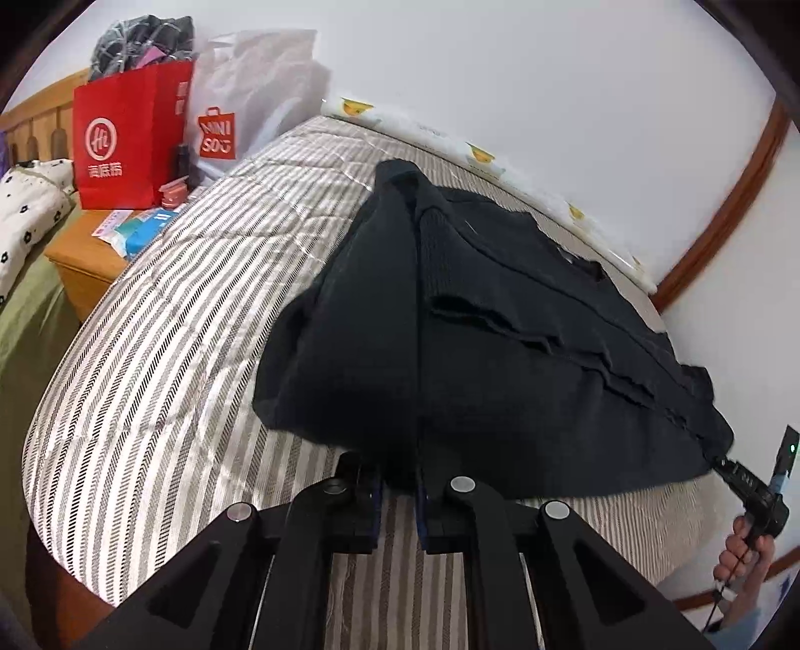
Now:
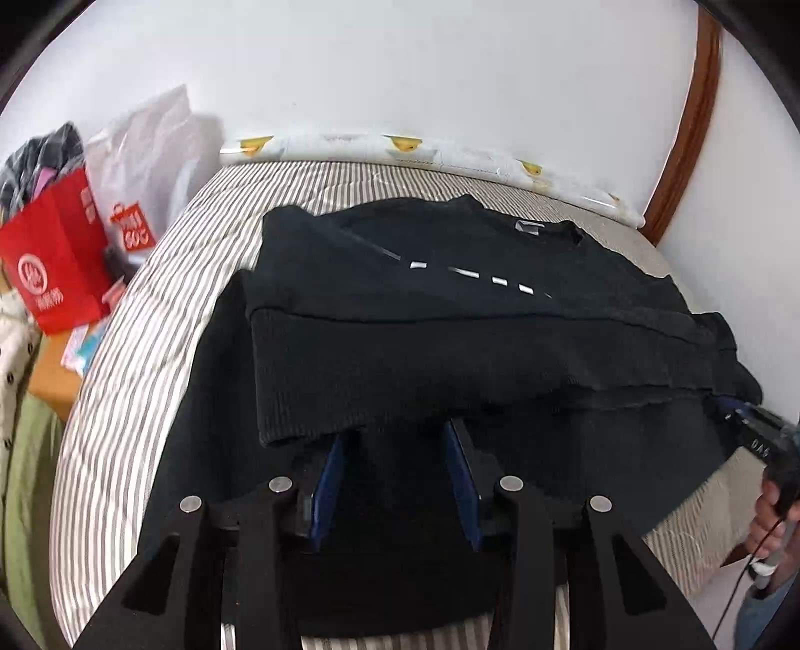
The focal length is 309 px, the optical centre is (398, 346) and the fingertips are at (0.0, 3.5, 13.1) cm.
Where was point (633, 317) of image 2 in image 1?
[640, 336]
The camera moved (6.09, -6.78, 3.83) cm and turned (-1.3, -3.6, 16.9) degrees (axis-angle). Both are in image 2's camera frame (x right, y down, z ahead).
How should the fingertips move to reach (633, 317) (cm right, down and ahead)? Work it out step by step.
In image 1: (640, 336)
Lens distortion: too large to triangulate
Depth ≈ 19.6 cm
Right of the camera ≈ 19.1 cm
Down from the camera ≈ -2.3 cm
From the fingertips = (right, down, depth) - fingertips = (19.1, -2.3, 19.6) - (0.0, 3.5, 13.1) = (19.1, -5.8, 6.5) cm
Between the fingers? no
